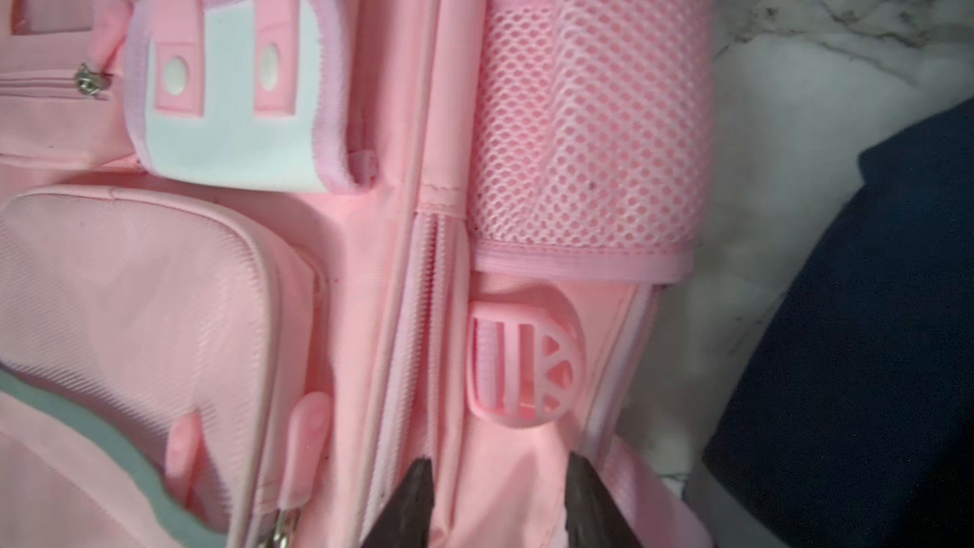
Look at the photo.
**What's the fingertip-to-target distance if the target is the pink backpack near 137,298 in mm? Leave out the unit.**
147

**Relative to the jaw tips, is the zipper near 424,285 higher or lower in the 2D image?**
higher

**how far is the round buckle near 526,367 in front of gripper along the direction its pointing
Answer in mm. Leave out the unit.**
22

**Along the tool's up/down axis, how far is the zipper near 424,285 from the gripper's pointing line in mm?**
up 35

